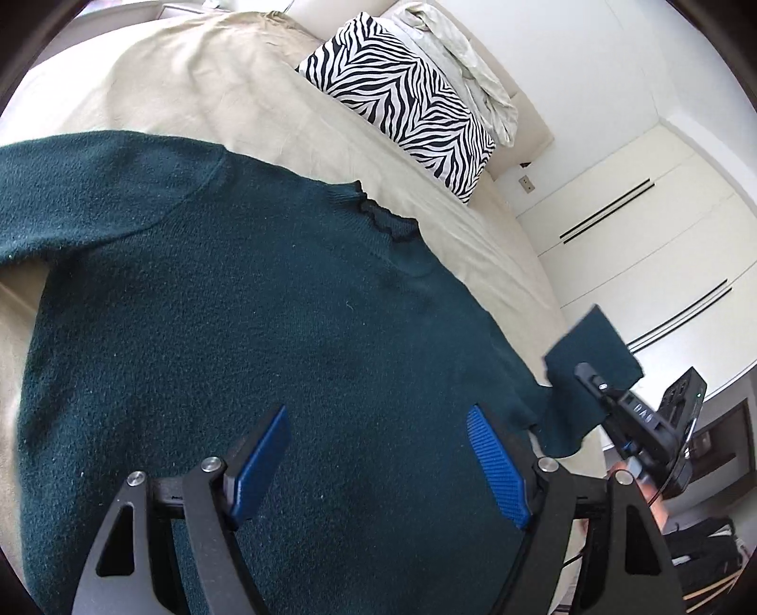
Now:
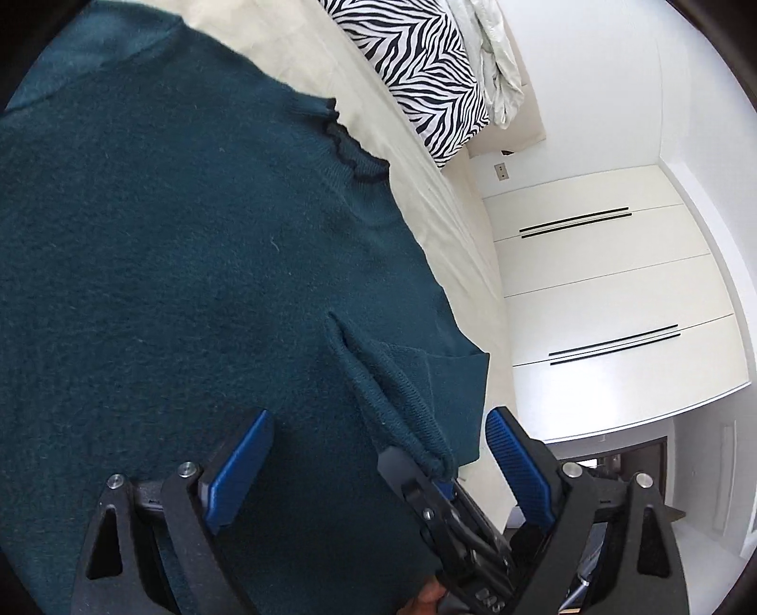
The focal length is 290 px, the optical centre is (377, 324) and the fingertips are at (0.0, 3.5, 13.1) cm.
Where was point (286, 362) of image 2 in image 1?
[374, 383]
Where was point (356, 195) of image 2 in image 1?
[398, 254]
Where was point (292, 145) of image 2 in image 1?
[340, 229]
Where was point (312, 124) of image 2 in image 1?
[349, 207]
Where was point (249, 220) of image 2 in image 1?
[327, 292]
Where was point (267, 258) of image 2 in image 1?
[346, 315]
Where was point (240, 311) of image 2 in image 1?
[337, 352]
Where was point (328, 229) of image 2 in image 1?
[384, 286]
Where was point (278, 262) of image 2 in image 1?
[354, 317]
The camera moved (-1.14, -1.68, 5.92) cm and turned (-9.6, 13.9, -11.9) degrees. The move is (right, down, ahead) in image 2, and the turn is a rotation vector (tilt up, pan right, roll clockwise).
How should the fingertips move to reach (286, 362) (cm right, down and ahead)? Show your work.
In image 1: (374, 383)
Lens distortion: small
With the camera's turn undone = (374, 383) rotated by (9.6, -13.9, 11.9) degrees = (296, 326)
Parallax in y = 326 − 362 = -36 px
Pixels from centre = 326 − 324 = 2 px
Depth = (focal length × move down − pixels from centre × move ahead) / parallax = (290 × (-1.68) − 2 × 5.92) / (-36) = (-487.2 − 11.84) / (-36) = -499.04 / (-36) = 13.9 cm
Right of the camera ≈ -4.5 cm
Down from the camera ≈ 1.9 cm
Offset = (right, down, depth) − fingertips = (-4.5, 1.9, 13.9) − (0.0, 3.5, 13.1) = (-4.5, -1.6, 0.8) cm
Would closing now pinch that exact spot? maybe
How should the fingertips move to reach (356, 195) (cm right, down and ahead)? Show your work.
In image 1: (398, 254)
Lens distortion: small
With the camera's turn undone = (398, 254) rotated by (9.6, -13.9, 11.9) degrees = (347, 198)
Parallax in x = 347 − 356 = -9 px, too small to triangulate
Estimated depth ≈ 22.8 cm
Right of the camera ≈ -1.8 cm
Down from the camera ≈ -10.9 cm
Offset = (right, down, depth) − fingertips = (-1.8, -10.9, 22.8) − (0.0, 3.5, 13.1) = (-1.8, -14.4, 9.7) cm
Would closing now pinch that exact spot? no
